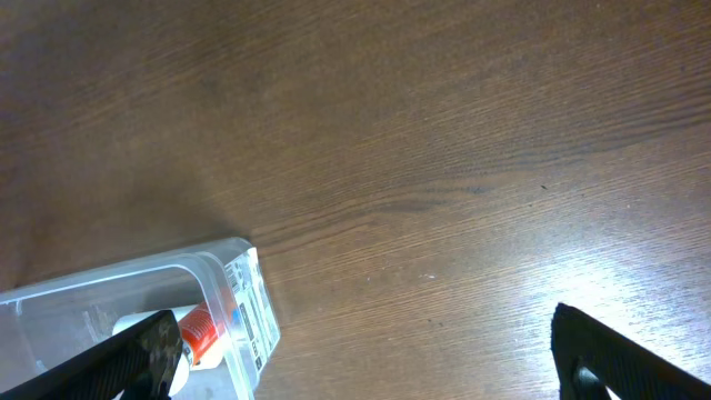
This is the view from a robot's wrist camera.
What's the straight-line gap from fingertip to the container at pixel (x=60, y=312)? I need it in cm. I estimate 43.2 cm.
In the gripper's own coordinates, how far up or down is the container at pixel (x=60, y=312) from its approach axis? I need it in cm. It's 19.8 cm down in the gripper's frame.
